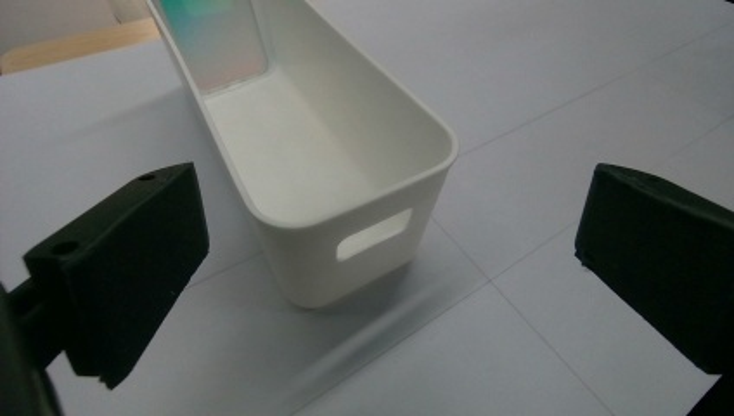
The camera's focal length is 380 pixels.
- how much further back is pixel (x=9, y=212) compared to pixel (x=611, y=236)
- ~17.0 centimetres
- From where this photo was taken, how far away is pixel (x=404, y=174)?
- ~22.2 centimetres
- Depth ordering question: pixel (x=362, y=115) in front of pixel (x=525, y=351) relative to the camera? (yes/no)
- no
